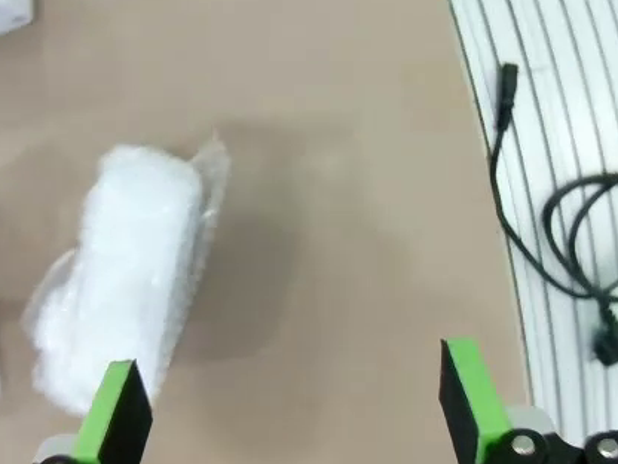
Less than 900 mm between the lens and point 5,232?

Yes.

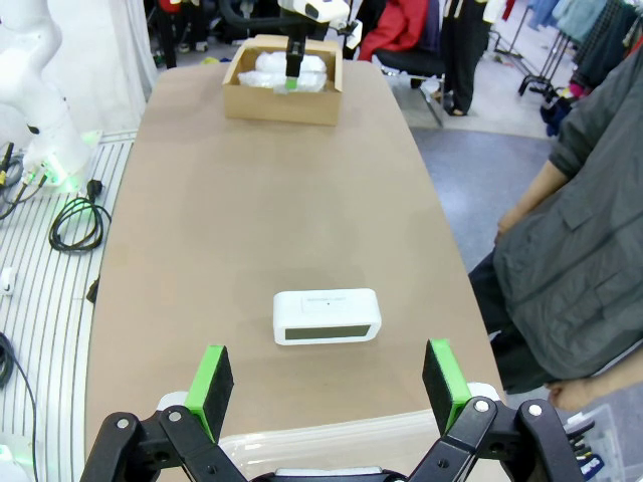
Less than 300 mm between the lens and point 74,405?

No.

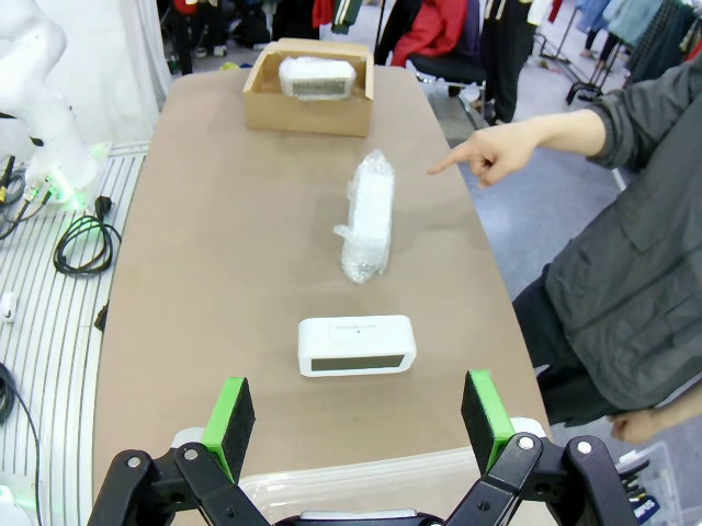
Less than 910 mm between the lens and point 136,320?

Yes.

